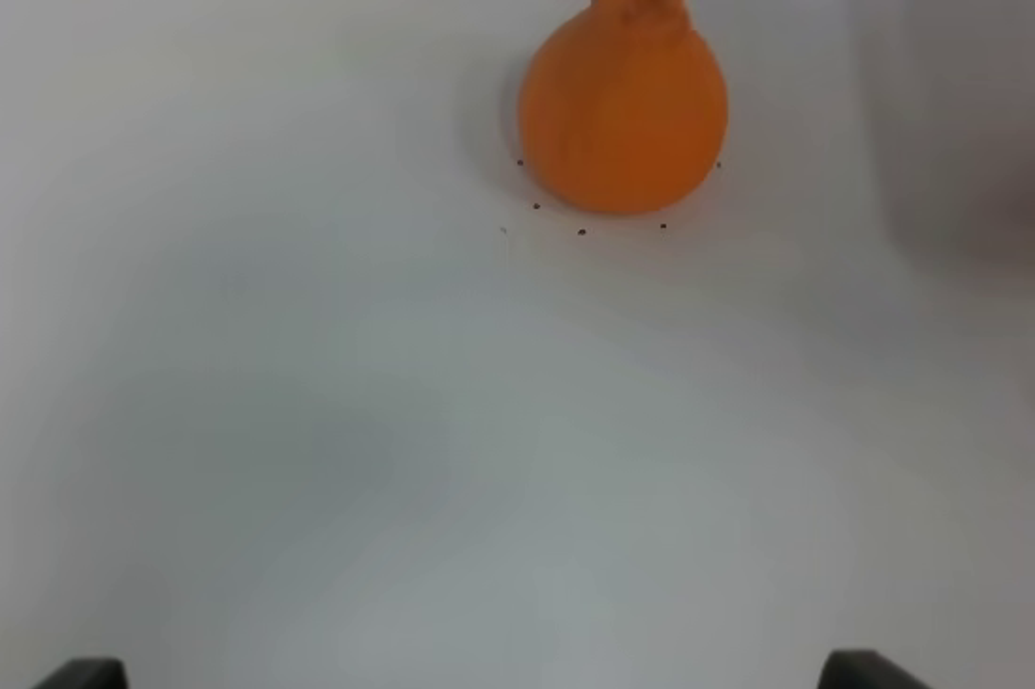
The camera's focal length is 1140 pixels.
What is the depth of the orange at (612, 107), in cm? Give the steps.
Real span ~ 8.2 cm
Opposite edges: (518, 107), (727, 107)
Span in pixels = 727 - 518 = 209 px
Distance from the camera = focal length * real span / span in pixels = 1140 * 8.2 / 209 = 44.7 cm
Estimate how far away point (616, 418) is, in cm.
42.2
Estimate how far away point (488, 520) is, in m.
0.40
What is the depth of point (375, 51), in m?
0.54
